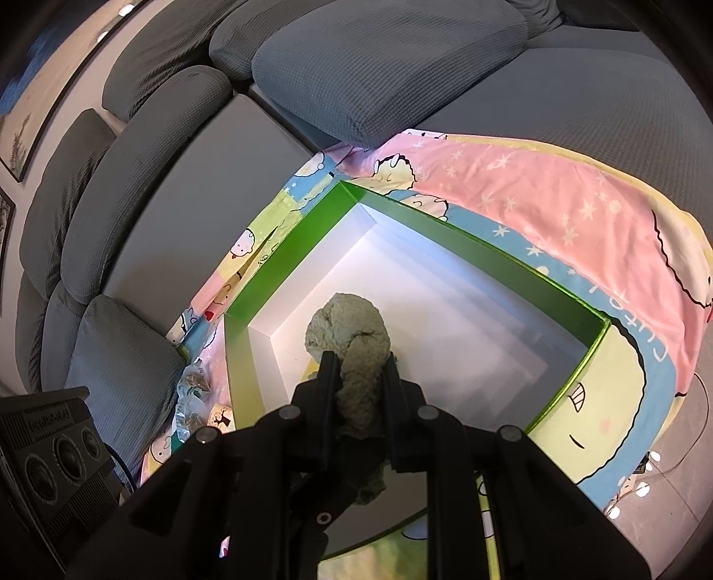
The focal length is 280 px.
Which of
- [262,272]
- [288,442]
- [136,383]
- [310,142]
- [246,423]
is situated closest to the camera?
[288,442]

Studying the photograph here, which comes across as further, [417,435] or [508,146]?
[508,146]

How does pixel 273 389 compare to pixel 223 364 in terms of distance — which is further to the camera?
pixel 223 364

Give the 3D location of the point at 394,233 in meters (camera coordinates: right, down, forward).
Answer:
(0.038, -0.061, 0.285)

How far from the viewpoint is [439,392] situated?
0.173 m

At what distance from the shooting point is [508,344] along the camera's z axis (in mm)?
159

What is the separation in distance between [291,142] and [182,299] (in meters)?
0.479

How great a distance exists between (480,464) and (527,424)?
92mm

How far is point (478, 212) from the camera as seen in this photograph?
10.43 inches

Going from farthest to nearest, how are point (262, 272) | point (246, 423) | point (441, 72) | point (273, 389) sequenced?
point (441, 72) > point (262, 272) > point (273, 389) > point (246, 423)

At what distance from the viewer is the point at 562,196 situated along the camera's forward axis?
0.626 feet

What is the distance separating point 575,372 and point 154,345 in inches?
28.35

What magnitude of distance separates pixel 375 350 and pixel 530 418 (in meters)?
0.110

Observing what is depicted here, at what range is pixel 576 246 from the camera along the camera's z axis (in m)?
0.174

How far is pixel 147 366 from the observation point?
46.3 centimetres

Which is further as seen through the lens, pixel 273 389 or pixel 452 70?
pixel 452 70

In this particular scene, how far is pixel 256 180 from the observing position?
0.566 meters

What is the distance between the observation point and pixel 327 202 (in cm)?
28.3

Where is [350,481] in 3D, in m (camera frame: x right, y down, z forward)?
(-0.003, 0.064, 0.076)

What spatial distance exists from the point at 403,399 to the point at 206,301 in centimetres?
64.7

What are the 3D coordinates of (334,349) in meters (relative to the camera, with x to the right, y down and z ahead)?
(-0.010, 0.025, 0.117)

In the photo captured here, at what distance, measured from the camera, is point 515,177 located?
0.236 m

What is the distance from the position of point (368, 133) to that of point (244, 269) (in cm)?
40.9
